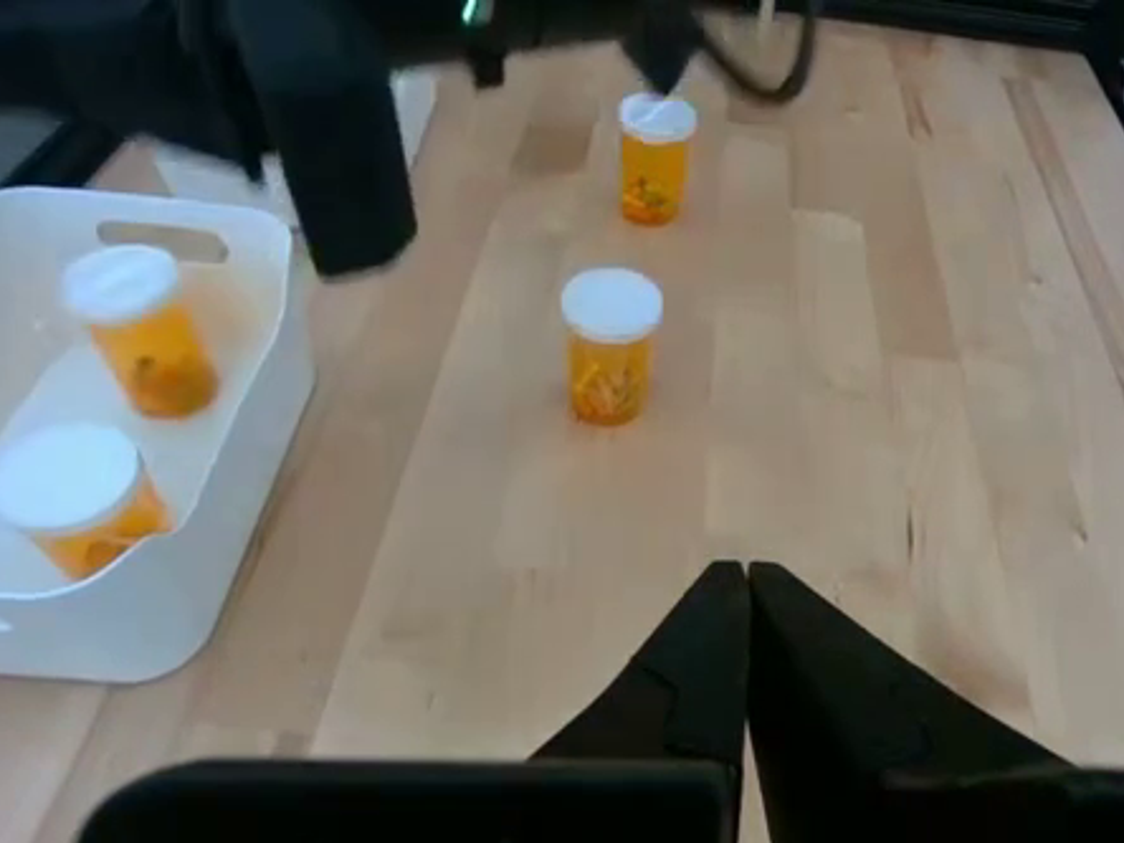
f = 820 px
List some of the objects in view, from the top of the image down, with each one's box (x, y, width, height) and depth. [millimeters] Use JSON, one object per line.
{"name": "orange pill bottle", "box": [63, 246, 155, 172], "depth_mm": 340}
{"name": "orange pill bottle", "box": [562, 268, 101, 157], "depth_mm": 366}

